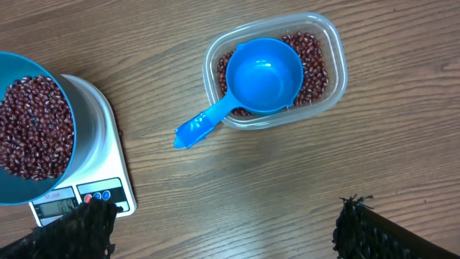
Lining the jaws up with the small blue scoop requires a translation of 4.6 centimeters right and 1.6 centimeters up.
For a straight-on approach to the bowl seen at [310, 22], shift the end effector 9.3 centimeters right and 7.1 centimeters up.
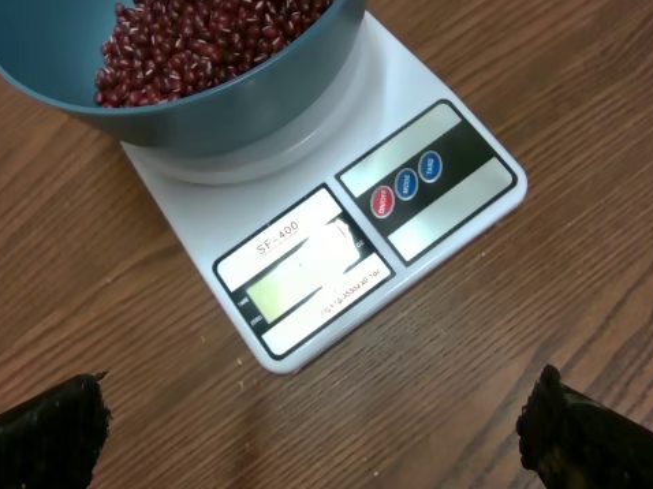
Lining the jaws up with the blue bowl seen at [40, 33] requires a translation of 12.7 centimeters left and 7.1 centimeters up.
